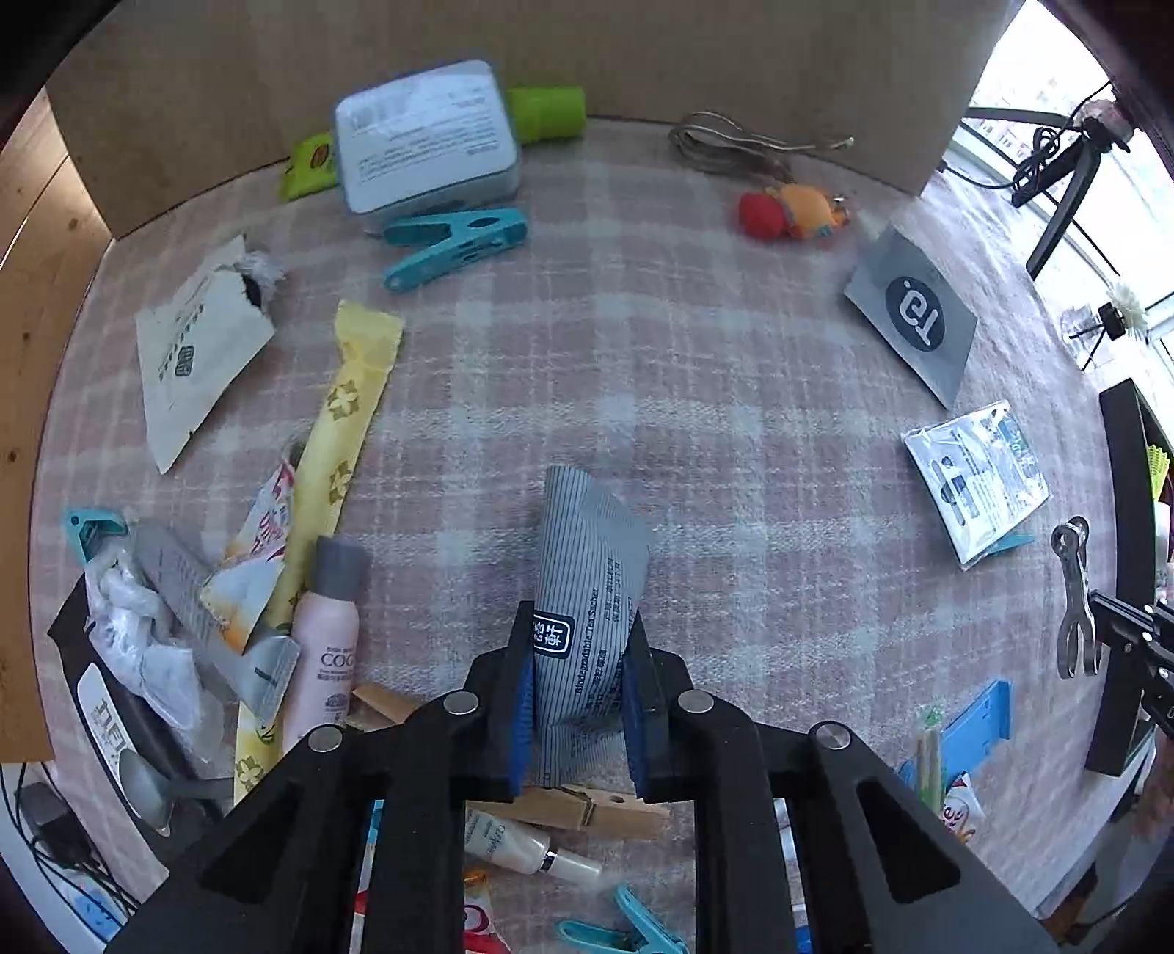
### how far is the small toy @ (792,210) from the camera along each axis (x right, y up, z backward)? give three numbers in cm.
(8.8, 11.9, -14.4)

### Relative to the camera, what is the 3D location of the grey striped tea packet? Give three values in cm along the axes x right, y up, z backward.
(0.3, -1.1, -10.2)

